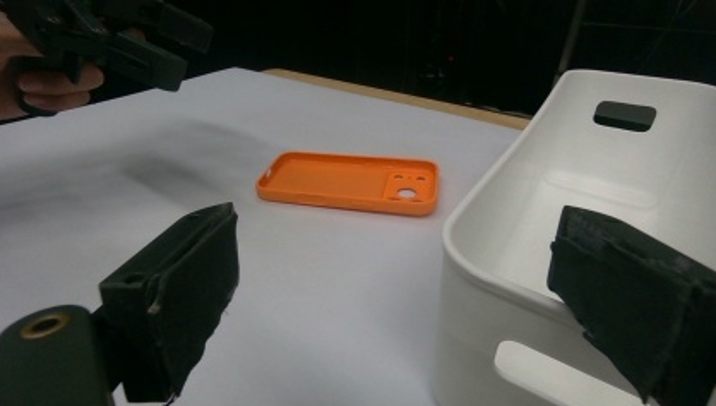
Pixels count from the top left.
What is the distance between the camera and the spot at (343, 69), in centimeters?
about 163.4 cm
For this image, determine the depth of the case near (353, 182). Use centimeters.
about 33.3 cm
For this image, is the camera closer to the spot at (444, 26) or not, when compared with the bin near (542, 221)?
no
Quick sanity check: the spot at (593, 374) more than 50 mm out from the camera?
yes
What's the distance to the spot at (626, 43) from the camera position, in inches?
about 58.5 in
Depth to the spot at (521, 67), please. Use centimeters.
about 180.9 cm
